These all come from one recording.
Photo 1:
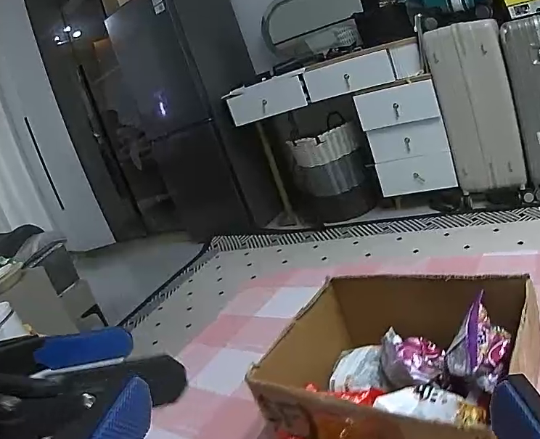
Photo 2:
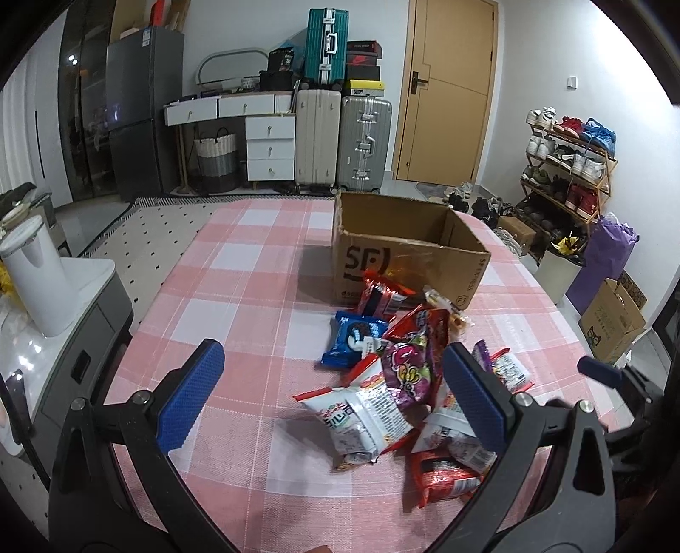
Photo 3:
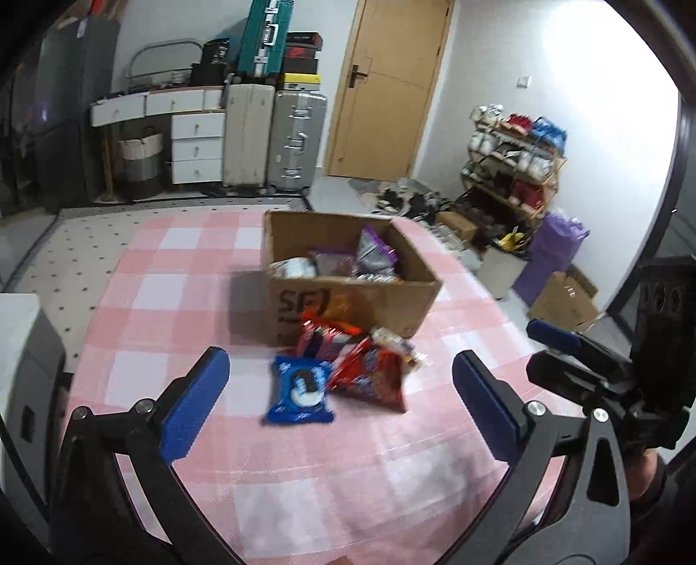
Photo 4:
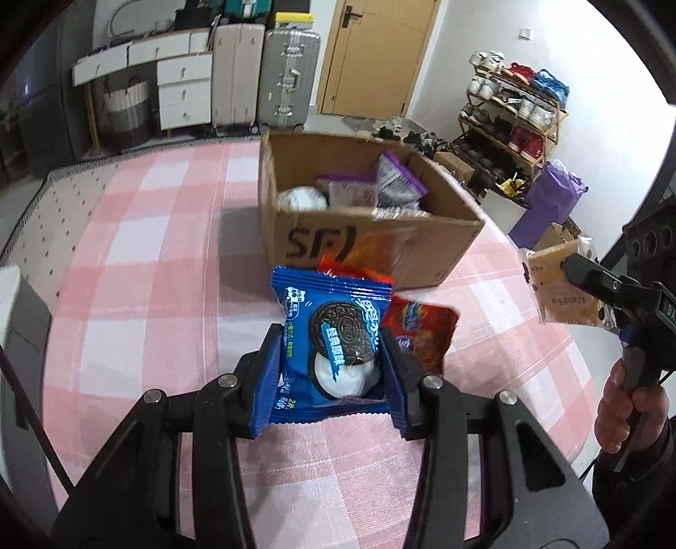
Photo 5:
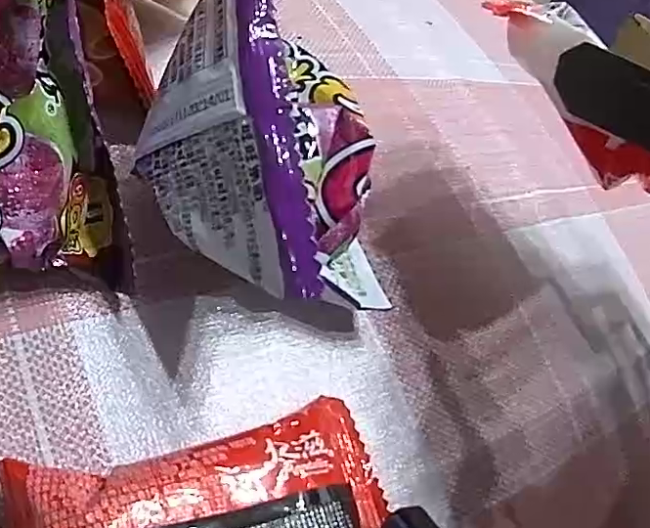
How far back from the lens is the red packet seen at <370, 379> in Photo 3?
28 centimetres

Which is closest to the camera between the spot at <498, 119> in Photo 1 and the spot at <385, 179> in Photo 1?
The spot at <498, 119> in Photo 1

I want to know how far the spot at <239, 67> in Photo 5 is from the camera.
12 centimetres

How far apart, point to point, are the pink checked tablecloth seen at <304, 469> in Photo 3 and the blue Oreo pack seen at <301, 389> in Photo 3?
9 centimetres

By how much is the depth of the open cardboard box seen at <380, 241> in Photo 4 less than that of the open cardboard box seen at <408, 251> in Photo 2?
12 centimetres

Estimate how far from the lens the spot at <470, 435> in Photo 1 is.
20 centimetres

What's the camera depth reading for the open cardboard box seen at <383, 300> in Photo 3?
31 centimetres

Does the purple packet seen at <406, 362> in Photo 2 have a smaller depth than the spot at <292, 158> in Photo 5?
No

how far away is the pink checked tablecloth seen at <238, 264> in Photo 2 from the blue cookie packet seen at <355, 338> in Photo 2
26 centimetres

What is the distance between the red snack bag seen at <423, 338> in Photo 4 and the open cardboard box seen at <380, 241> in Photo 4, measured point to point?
9 centimetres

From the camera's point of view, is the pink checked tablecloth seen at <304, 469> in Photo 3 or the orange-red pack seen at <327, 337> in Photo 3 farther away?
The orange-red pack

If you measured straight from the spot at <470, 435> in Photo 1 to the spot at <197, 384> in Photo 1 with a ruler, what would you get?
40 centimetres

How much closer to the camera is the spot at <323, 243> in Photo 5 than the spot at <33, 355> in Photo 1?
8 centimetres

